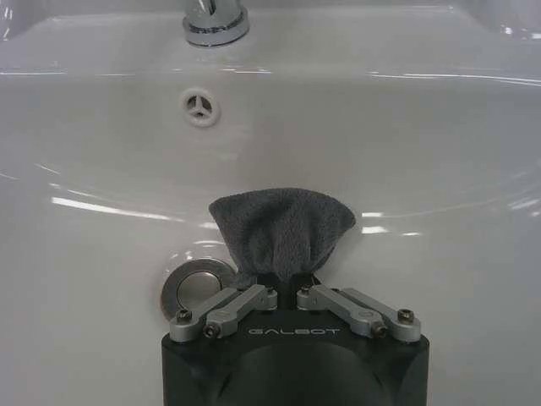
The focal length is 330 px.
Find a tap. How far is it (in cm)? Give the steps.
Location: (215, 20)
Opposite edges: (183, 23), (248, 23)
Size in the image = 248 - 183 = 65 px
True size: about 4.7 cm
Depth = focal length * true size / size in the image = 330 * 4.7 / 65 = 23.9 cm
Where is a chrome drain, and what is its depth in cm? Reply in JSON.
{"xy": [193, 282], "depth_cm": 26.2}
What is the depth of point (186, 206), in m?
0.28
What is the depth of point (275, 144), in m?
0.24
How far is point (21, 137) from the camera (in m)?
0.27
